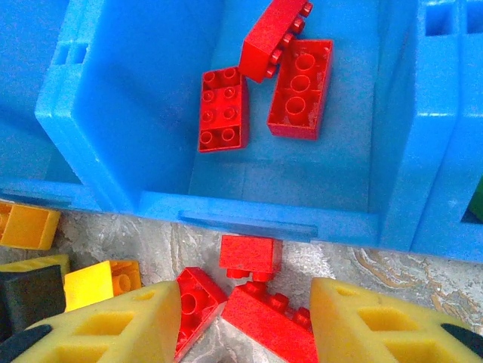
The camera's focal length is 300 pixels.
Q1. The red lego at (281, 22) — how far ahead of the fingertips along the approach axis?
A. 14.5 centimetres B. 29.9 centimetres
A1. A

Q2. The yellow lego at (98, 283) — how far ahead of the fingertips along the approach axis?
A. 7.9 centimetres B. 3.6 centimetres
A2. A

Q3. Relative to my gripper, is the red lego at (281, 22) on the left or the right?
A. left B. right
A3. B

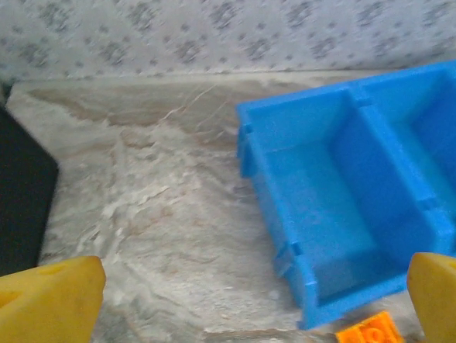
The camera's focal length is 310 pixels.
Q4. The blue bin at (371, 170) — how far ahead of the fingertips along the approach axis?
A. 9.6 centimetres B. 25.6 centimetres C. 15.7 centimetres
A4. B

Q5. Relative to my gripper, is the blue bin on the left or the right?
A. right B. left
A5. A

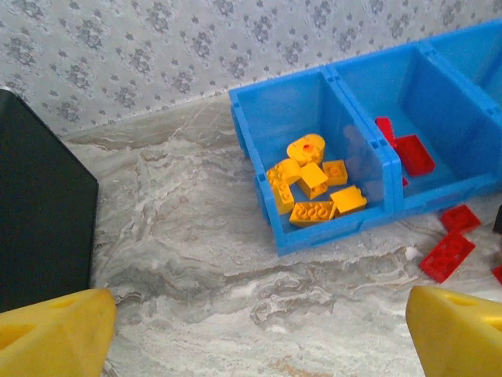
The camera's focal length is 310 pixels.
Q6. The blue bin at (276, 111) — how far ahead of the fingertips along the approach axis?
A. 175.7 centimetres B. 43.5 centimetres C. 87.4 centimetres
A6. B

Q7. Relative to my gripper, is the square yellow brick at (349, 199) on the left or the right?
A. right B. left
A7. A

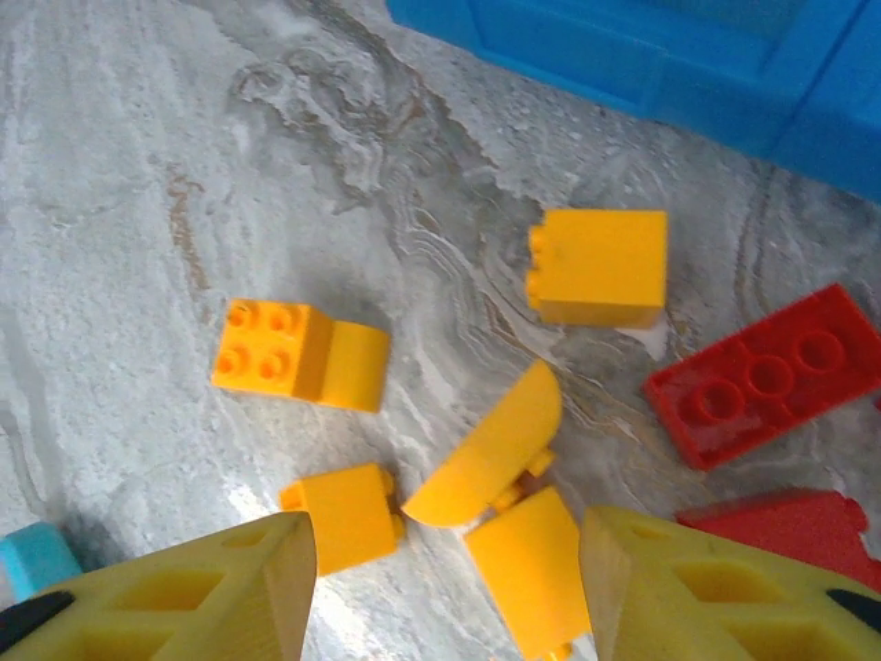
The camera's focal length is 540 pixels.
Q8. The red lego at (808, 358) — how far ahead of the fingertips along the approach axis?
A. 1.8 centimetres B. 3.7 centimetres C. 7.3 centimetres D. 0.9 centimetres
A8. C

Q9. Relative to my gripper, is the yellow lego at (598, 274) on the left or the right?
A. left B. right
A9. B

